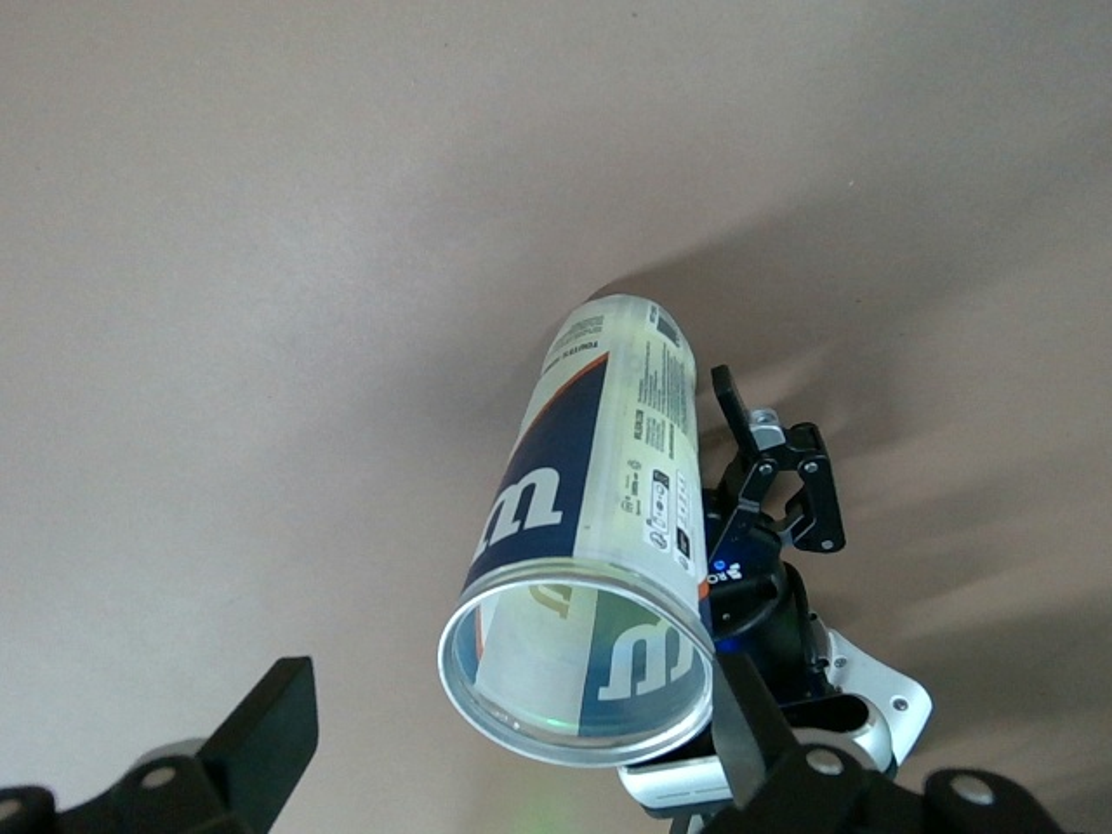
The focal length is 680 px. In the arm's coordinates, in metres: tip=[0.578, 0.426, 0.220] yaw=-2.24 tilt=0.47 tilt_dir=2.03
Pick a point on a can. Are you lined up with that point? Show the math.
Can: at (577, 650)
Where the gripper would land: (623, 321)
Offset right in the image: about 0.006 m, ignoring height (the point only appears left of the landing spot because of the viewpoint)
Offset up in the image: about -0.050 m
Image right, in the arm's axes = (cos(yaw), sin(yaw)) = (cos(-2.24), sin(-2.24)) = (-0.620, -0.784)
Image up, in the arm's axes = (-sin(yaw), cos(yaw)) = (0.784, -0.620)
Move = offset right * image right + offset up * image up = 0.006 * (-0.620, -0.784) + (-0.050) * (0.784, -0.620) = (-0.043, 0.026) m
Goal = tip + move = (0.578, 0.426) + (-0.043, 0.026) = (0.535, 0.452) m
Length of the move = sqrt((-0.043)^2 + 0.026^2) = 0.050 m
Lined up (within 0.02 m)? 0.050 >= 0.02, so no
